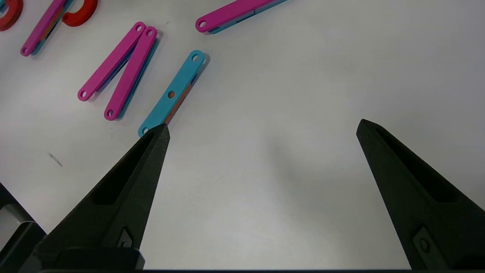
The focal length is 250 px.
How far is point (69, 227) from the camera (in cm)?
6.8
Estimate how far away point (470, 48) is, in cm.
21.7
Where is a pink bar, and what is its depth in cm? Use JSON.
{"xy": [103, 72], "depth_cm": 31.7}
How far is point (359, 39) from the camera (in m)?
0.246
